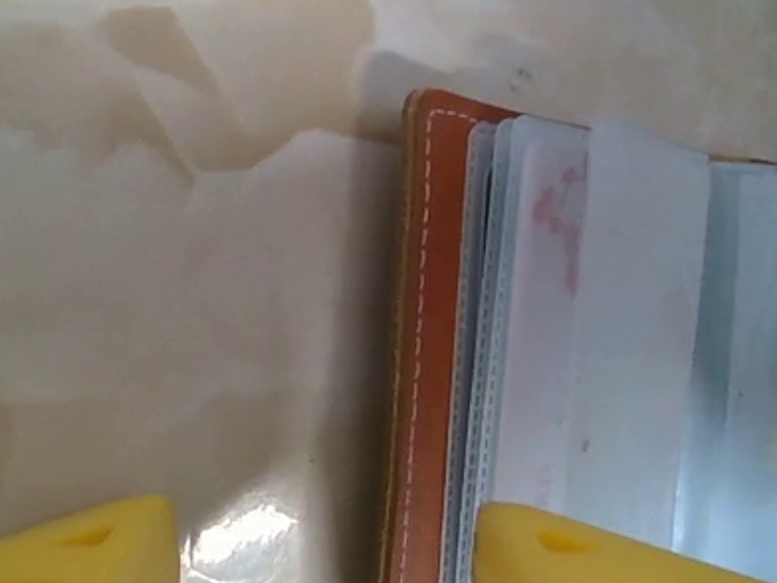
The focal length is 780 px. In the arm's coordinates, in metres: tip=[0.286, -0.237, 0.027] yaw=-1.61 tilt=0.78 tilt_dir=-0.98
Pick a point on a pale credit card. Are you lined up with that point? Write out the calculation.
Pale credit card: pixel (643, 324)
Where the gripper would land if lowered vertically: (263, 506)
Offset right in the picture ≈ 0.064 m
Offset up in the picture ≈ 0.022 m
Picture right, in the arm's axes = (cos(yaw), sin(yaw)) = (cos(-1.61), sin(-1.61)) = (-0.039, -0.999)
Picture up, in the arm's axes = (-sin(yaw), cos(yaw)) = (0.999, -0.039)
Move = offset right * picture right + offset up * picture up = 0.064 * (-0.039, -0.999) + 0.022 * (0.999, -0.039) = (0.019, -0.065) m
New position = tip + move = (0.286, -0.237) + (0.019, -0.065) = (0.305, -0.302) m
Length of the move = sqrt(0.019^2 + (-0.065)^2) = 0.068 m
Lined up (within 0.02 m)? 0.068 >= 0.02, so no
